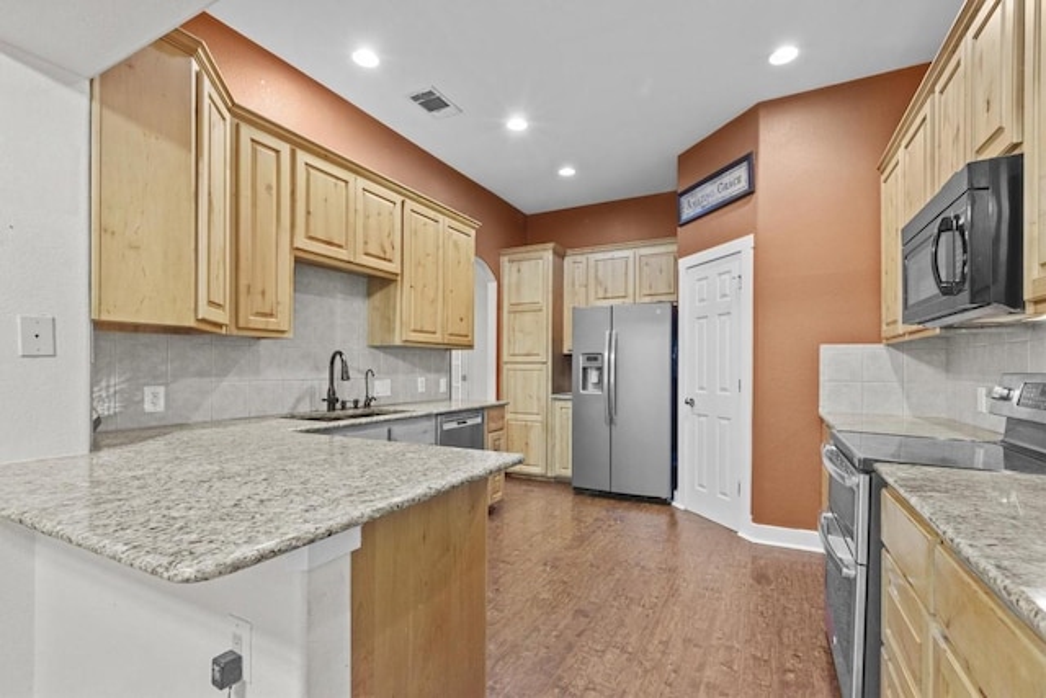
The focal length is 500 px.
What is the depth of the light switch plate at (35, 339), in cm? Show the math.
Endpoints: (37, 316), (37, 357)
Physical size ≈ 11.7 cm
Apparent size = 357 − 316 = 41 px
Depth = focal length × physical size / apparent size = 500 × 11.7 / 41 = 142.7 cm
